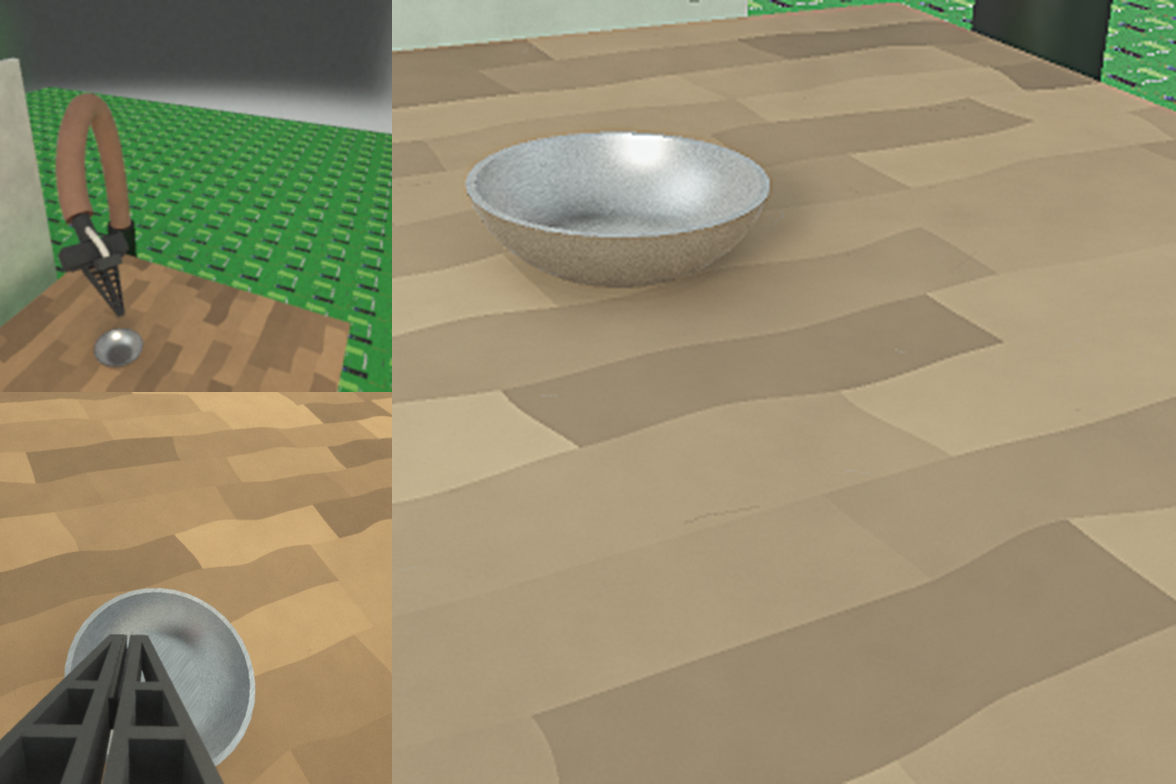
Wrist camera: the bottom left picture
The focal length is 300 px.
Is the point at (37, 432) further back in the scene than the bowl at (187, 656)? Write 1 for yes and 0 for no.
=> 1
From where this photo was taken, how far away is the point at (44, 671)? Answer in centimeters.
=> Close to 17.5 cm.
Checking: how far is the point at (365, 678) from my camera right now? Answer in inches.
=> Maybe 9.1 in.
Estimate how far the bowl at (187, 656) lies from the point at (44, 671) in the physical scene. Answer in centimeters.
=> Close to 9.0 cm.
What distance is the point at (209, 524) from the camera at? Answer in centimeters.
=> 27.9 cm from the camera.
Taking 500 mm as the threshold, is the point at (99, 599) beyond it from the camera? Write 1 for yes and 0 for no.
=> 0
